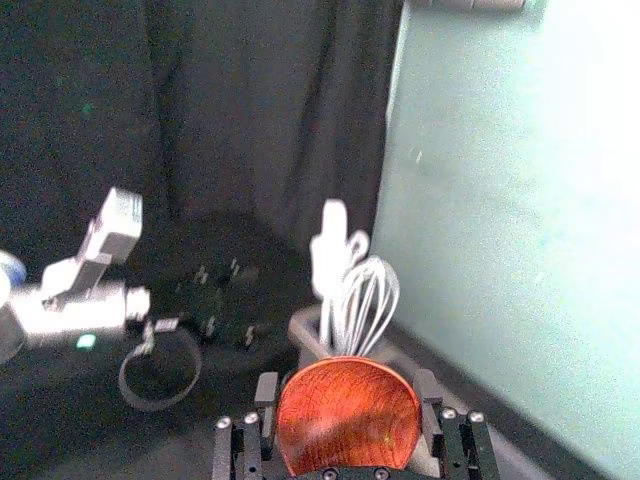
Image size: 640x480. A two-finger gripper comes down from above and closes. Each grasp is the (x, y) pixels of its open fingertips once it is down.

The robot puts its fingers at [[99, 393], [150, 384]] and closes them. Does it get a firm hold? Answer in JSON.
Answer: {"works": true}

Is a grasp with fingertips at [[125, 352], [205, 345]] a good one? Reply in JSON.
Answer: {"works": false, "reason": "misses"}

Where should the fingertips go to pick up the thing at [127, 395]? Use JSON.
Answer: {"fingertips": [[135, 368], [138, 393]]}

